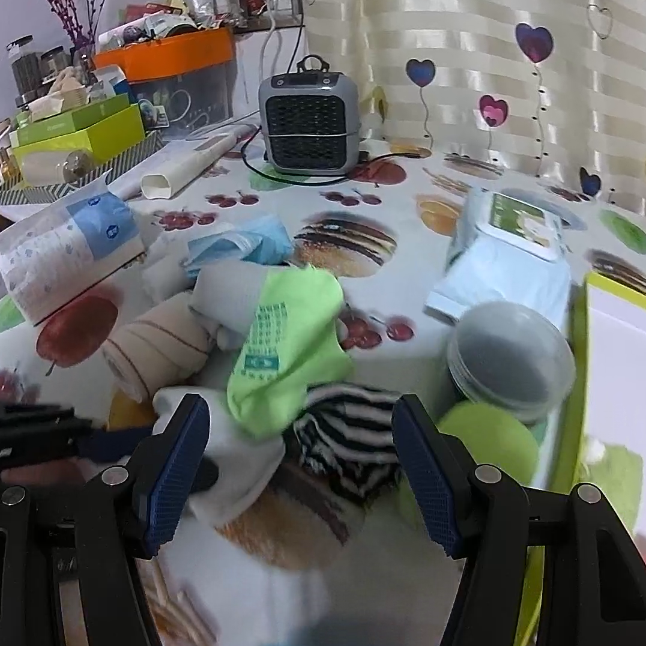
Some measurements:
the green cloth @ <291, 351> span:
9.0cm.
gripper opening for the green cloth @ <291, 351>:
6.0cm.
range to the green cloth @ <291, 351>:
19.1cm.
